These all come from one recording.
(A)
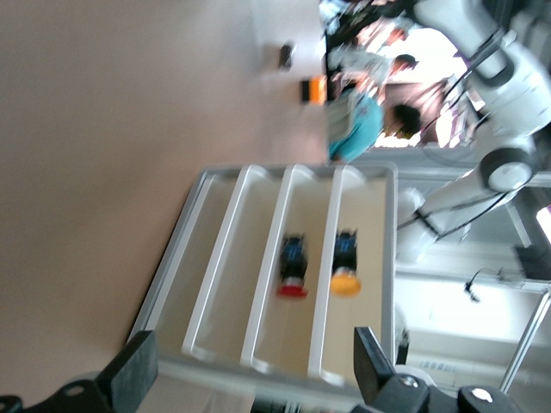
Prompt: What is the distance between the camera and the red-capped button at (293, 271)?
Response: 42.3 centimeters

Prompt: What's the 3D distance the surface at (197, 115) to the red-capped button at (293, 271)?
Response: 28.0 centimeters

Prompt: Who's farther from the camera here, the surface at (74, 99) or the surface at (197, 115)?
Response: The surface at (197, 115)

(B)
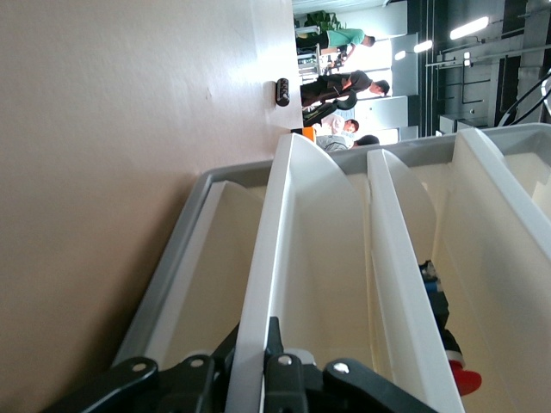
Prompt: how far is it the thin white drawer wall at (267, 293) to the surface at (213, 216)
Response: 11.3 centimeters

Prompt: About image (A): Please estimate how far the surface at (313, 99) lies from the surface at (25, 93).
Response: 95.2 centimeters

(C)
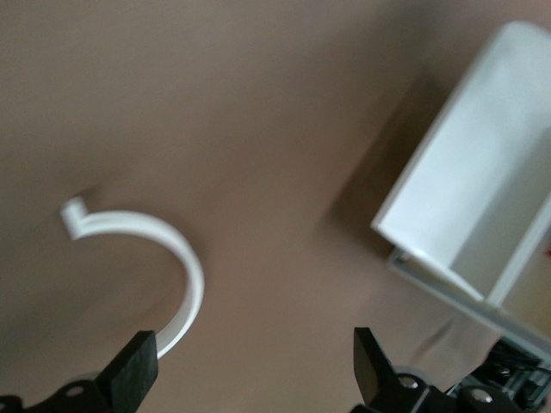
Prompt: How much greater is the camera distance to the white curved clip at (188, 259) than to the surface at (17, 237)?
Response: 6.4 centimeters

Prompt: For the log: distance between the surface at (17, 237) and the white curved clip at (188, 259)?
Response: 14.1 centimeters

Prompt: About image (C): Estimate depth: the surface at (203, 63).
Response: 29.4 centimeters

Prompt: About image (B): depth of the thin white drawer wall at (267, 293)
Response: 16.1 centimeters

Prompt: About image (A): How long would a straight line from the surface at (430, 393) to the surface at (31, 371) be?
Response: 32.2 centimeters

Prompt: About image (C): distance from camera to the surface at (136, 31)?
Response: 26.4 centimeters

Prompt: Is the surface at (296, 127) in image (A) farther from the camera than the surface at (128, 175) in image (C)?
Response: Yes

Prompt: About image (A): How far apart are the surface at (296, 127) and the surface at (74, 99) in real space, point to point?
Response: 83.6 centimeters

